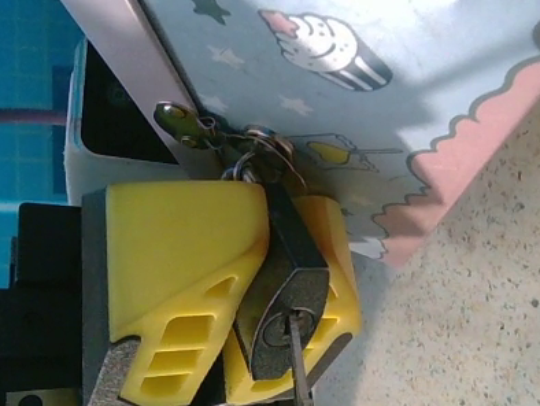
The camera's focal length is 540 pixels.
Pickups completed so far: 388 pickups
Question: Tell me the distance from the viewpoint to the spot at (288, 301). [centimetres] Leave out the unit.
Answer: 10.5

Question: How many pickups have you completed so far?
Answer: 388 pickups

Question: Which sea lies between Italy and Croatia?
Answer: The Adriatic Sea lies between Italy and Croatia.

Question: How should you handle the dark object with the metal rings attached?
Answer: Grip its dark body firmly and keep the dangling rings and charm from snagging on anything nearby.

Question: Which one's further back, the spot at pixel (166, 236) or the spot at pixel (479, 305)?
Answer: spot at pixel (479, 305)

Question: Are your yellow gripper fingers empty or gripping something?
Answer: Gripping something

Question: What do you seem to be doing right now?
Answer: Holding a black-headed key

